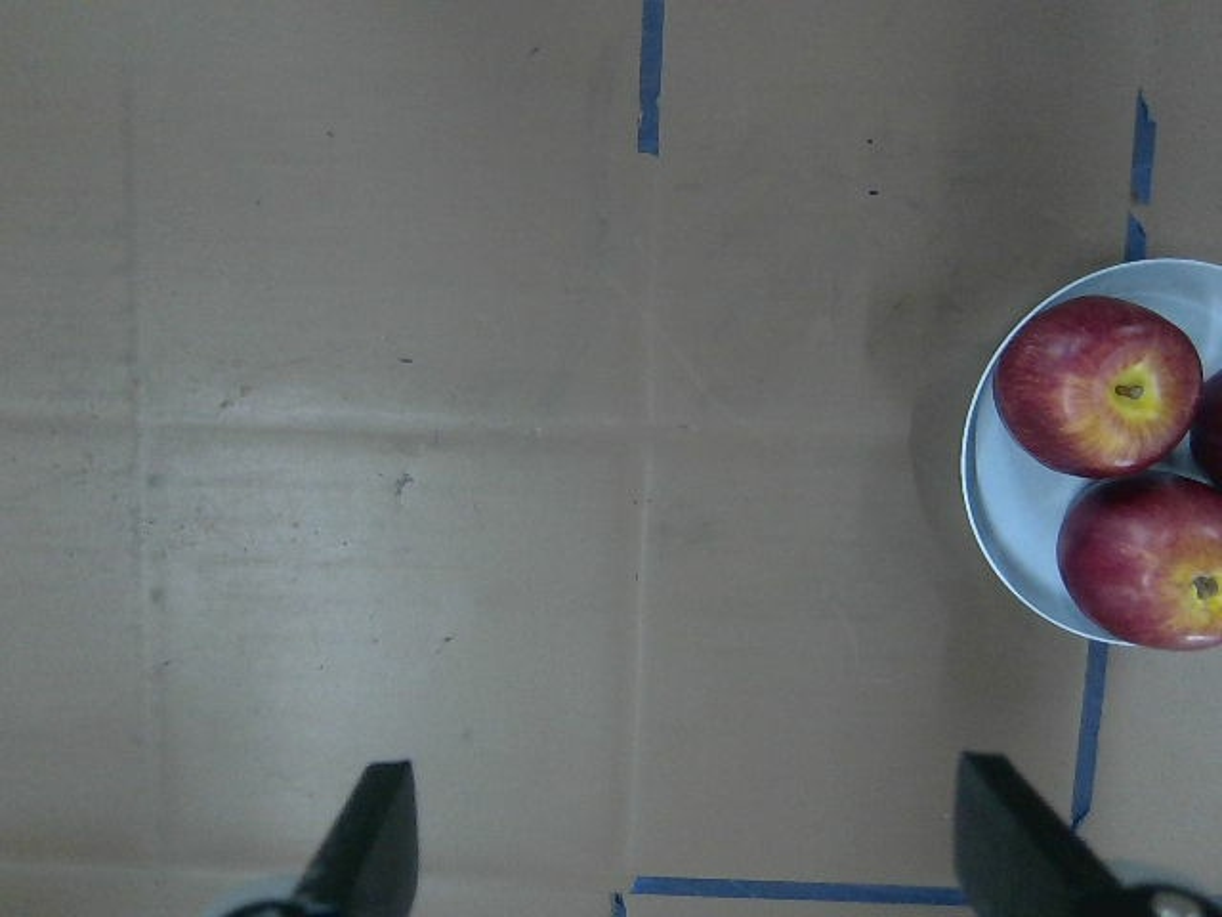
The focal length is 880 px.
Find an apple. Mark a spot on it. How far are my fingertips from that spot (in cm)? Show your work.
Where the fingertips would meet: at (682, 784), depth ≈ 16.0 cm
Apple: at (1096, 383), depth ≈ 35.8 cm
Forward = object depth − fingertip depth = 35.8 − 16.0 = 19.8 cm
Right of the fingertips ≈ 18.2 cm
Down from the fingertips ≈ -8.8 cm
Straight-line distance = √(forward² + right² + down²) = √(19.8² + 18.2² + (-8.8)²) = 28.3 cm
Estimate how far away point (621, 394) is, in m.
0.431
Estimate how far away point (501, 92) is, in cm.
41.6
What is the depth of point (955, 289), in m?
0.423
